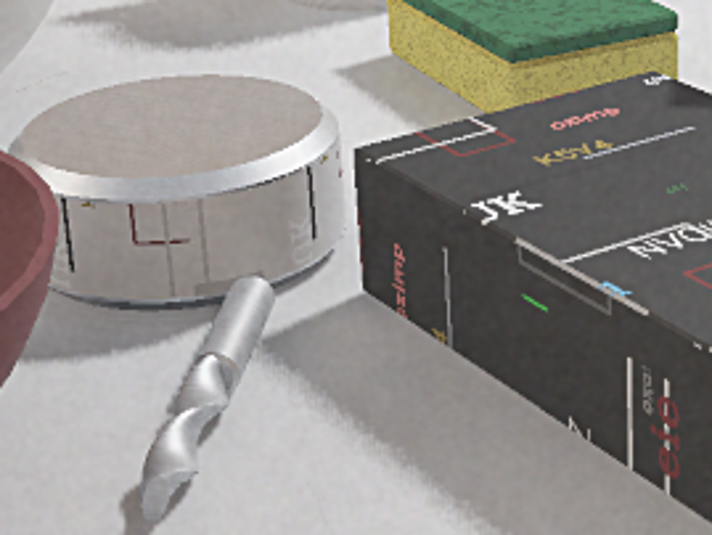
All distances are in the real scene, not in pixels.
The vector from the spot at pixel x=6, y=470 to the spot at pixel x=451, y=94 has a length of 247 millimetres.
The camera sees the spot at pixel x=490, y=176 at a depth of 462 millimetres.
Relative to the camera, the spot at pixel x=705, y=165 sits at a depth of 460 millimetres.
Along the camera's viewing axis, the spot at pixel x=451, y=94 is 634 millimetres out.
